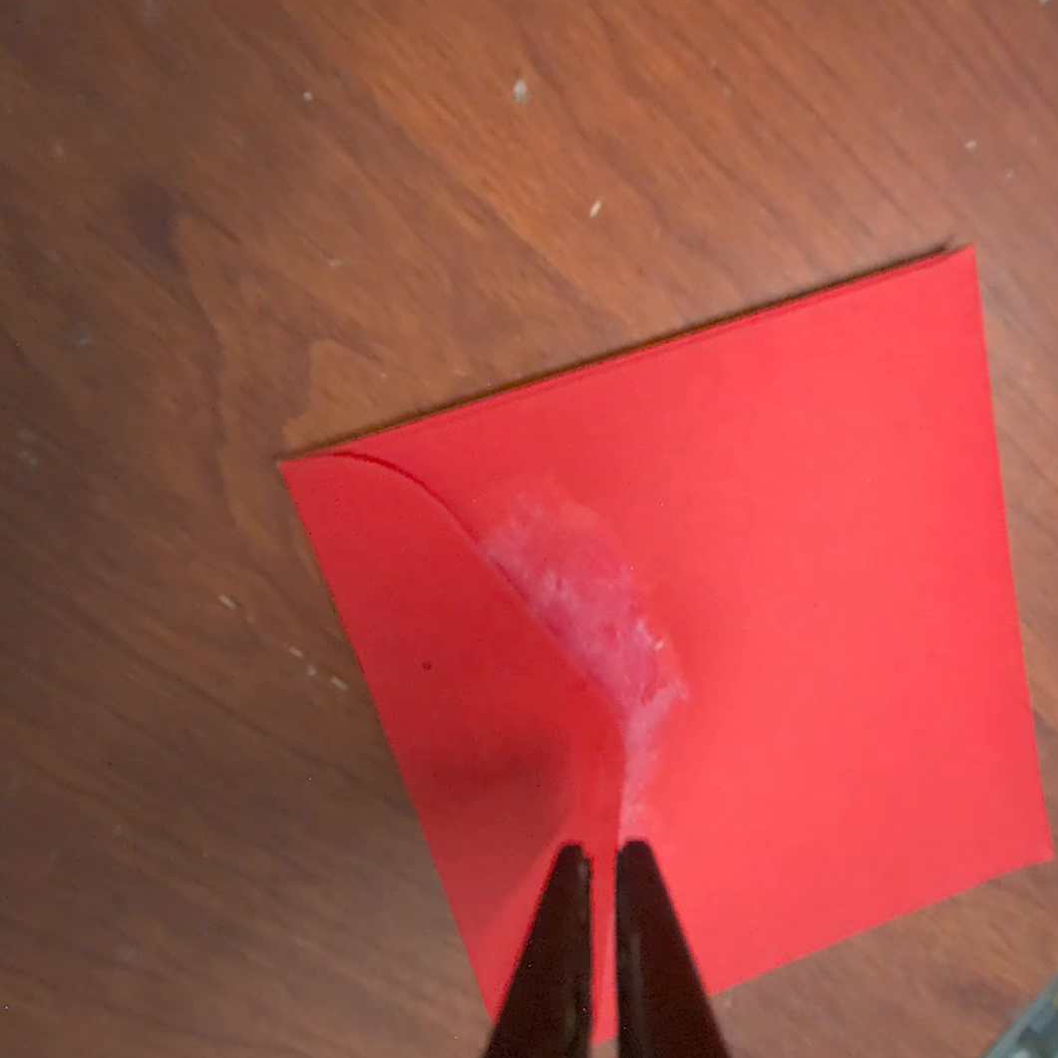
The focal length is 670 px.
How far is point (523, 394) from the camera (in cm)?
10.3
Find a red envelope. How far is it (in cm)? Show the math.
Location: (671, 583)
Opposite edges: (399, 760), (1009, 566)
Size in the image = sqrt((1009 - 399)^2 + (760 - 566)^2) = 640 px
Actual size: about 11.0 cm
Depth = focal length * actual size / size in the image = 670 * 11.0 / 640 = 11.5 cm
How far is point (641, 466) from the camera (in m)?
0.11
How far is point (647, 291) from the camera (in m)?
0.10
